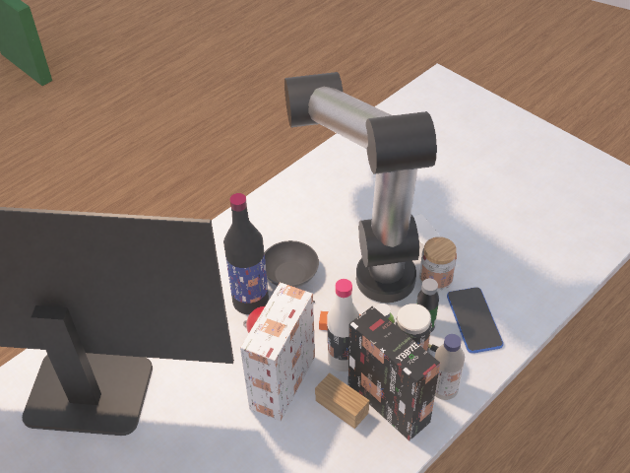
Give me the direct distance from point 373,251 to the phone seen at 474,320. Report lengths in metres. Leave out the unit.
0.26

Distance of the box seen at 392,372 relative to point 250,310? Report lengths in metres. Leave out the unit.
0.40

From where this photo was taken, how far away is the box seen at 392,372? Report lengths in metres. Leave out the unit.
1.43

